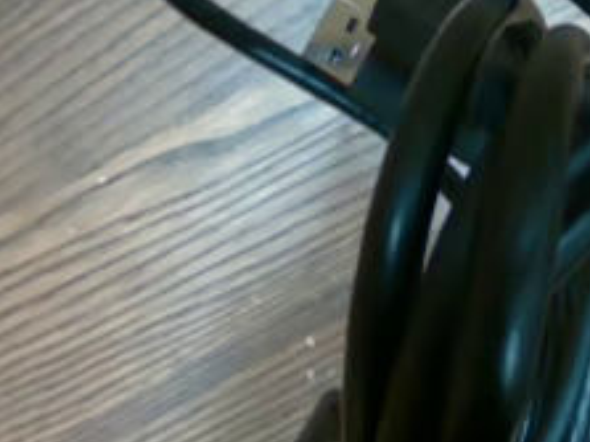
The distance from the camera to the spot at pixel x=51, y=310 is 11.9 inches.
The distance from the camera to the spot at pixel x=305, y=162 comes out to 11.5 inches.
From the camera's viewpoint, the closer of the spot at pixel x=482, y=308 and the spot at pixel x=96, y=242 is the spot at pixel x=482, y=308.
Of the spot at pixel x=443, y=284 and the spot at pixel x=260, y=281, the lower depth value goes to the spot at pixel x=443, y=284.
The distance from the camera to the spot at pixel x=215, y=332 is 11.6 inches.
